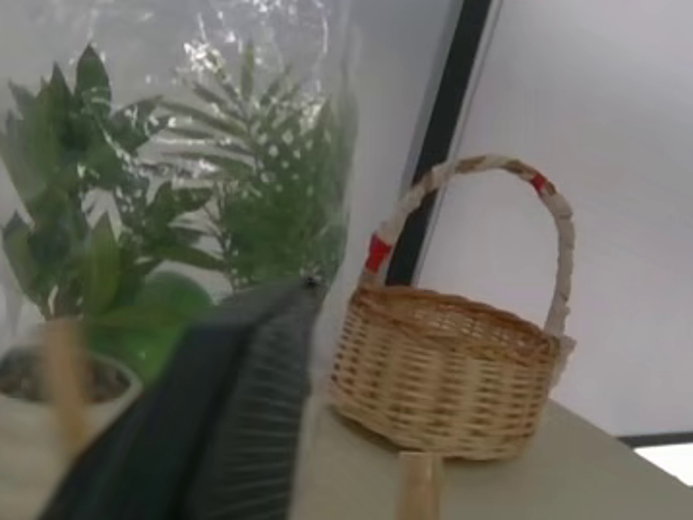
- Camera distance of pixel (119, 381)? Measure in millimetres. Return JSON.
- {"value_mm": 472}
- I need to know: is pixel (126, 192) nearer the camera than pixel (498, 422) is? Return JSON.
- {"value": true}
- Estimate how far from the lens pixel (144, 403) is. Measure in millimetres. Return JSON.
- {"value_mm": 73}
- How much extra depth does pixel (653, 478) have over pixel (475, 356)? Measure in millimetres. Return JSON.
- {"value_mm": 101}
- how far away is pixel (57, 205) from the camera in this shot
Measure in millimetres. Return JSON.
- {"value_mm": 449}
